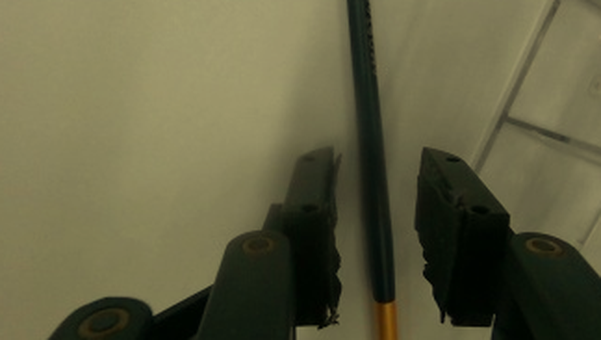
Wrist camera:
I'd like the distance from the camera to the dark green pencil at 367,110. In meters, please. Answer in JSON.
{"result_m": 0.111}
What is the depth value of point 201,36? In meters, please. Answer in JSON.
{"result_m": 0.102}
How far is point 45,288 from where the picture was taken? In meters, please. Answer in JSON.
{"result_m": 0.119}
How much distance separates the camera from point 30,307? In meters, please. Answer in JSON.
{"result_m": 0.120}
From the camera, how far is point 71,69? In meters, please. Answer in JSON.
{"result_m": 0.101}
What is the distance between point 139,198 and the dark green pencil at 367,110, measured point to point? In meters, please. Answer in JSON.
{"result_m": 0.067}
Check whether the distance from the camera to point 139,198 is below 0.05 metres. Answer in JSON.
{"result": false}
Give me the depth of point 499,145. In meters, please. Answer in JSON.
{"result_m": 0.122}
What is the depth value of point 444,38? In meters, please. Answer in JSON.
{"result_m": 0.111}
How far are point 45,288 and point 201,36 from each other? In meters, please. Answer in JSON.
{"result_m": 0.082}
